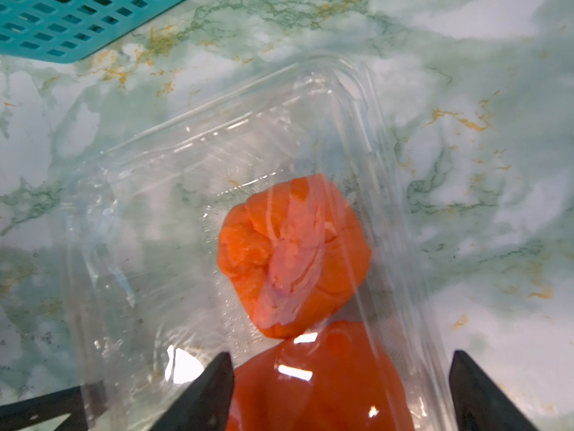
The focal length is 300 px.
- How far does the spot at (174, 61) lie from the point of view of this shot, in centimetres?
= 19.8
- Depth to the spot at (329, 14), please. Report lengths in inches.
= 6.4
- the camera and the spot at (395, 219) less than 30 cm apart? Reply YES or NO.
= YES.
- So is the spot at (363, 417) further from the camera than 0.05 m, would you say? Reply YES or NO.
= YES.
